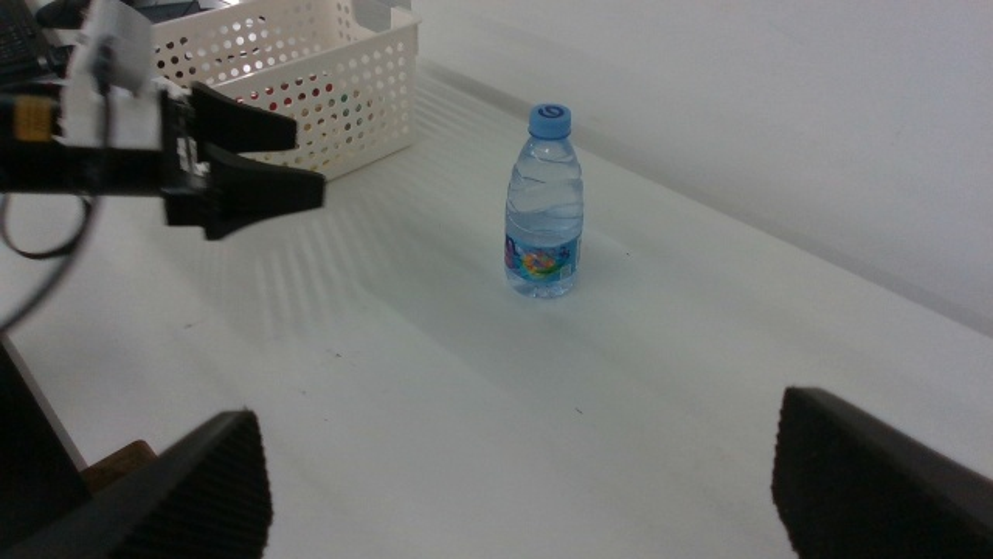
Answer down or up: on screen, which way is the dustbin from the bottle? Return JSON.
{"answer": "up"}
Direction check: does moving the dustbin to the bottle mean going left or right in the image? Return JSON.
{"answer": "right"}
With fingers that open to 3.4 cm, is the bottle narrow enough for the gripper to close around it? Return JSON.
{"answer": false}
